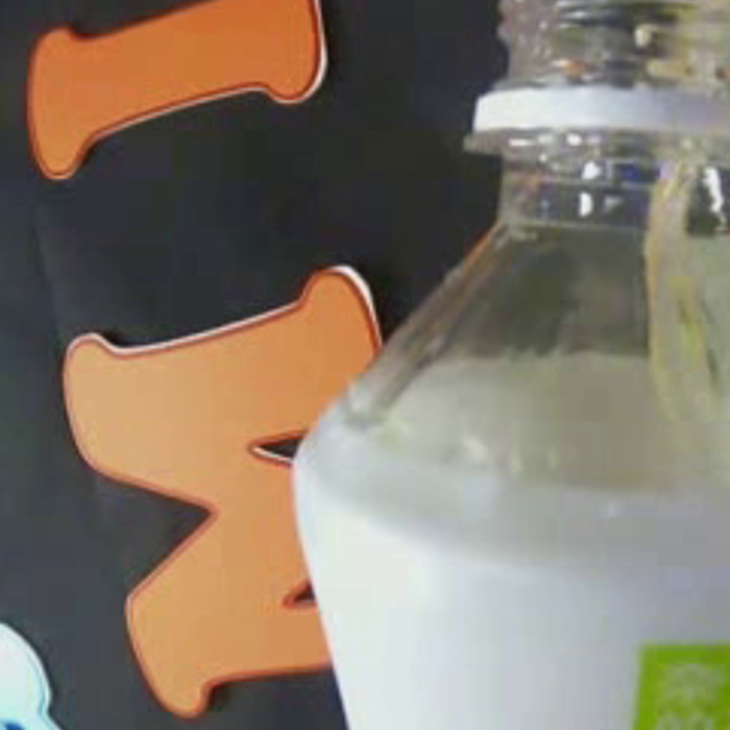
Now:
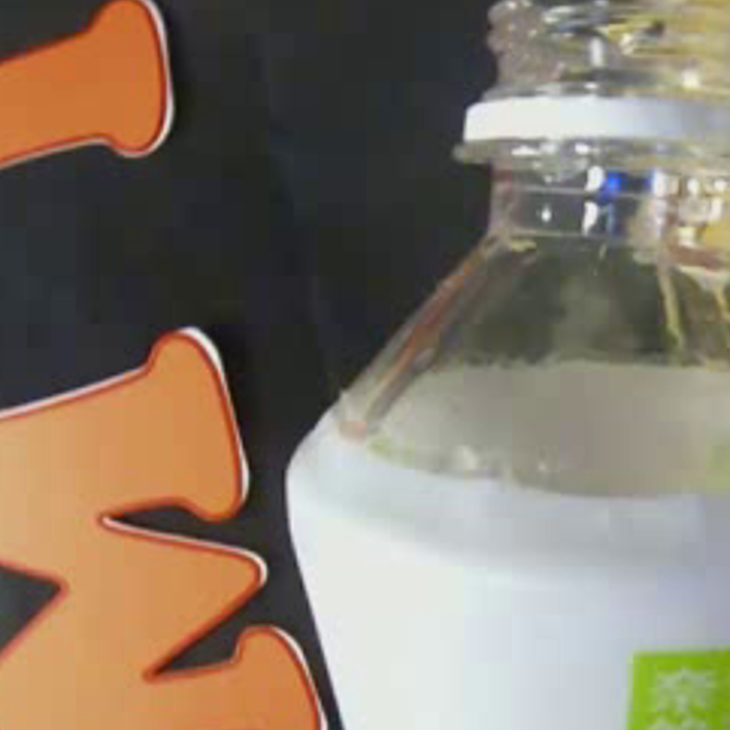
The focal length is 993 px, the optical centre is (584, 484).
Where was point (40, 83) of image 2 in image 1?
[196, 36]
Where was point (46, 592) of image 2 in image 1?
[195, 517]
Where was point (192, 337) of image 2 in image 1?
[343, 274]
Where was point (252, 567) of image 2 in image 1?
hidden
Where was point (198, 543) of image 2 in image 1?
hidden
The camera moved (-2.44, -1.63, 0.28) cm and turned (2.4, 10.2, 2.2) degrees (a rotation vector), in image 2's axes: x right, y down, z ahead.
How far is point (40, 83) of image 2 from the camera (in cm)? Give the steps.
Match in image 1: (196, 36)
Lens distortion: too large to triangulate
Depth by eye ≈ 65.9 cm
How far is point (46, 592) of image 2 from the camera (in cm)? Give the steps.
Match in image 1: (195, 517)
Lens distortion: too large to triangulate
Depth by eye ≈ 70.9 cm
